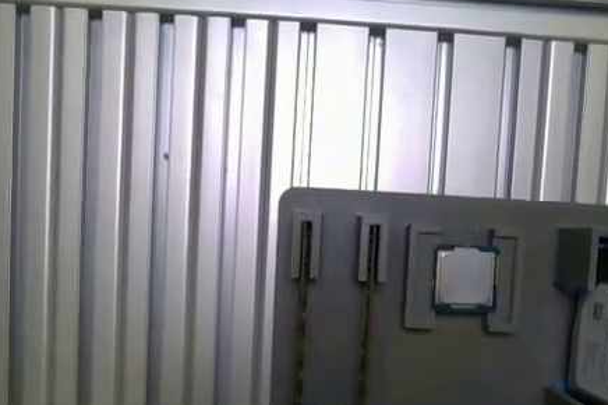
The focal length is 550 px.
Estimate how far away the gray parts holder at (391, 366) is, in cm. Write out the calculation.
Physical size ~ 17.0 cm
Opposite edges: (273, 354), (566, 370)
Size in pixels = sqrt((566 - 273)**2 + (370 - 354)**2) = 293 px
Distance from the camera = focal length * physical size / size in pixels = 550 * 17.0 / 293 = 31.9 cm
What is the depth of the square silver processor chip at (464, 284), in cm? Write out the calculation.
Physical size ~ 3.7 cm
Opposite edges: (463, 312), (467, 245)
Size in pixels = sqrt((467 - 463)**2 + (312 - 245)**2) = 67 px
Distance from the camera = focal length * physical size / size in pixels = 550 * 3.7 / 67 = 30.4 cm
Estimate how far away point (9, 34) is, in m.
0.304
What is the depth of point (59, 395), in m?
0.318
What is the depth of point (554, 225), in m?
0.313
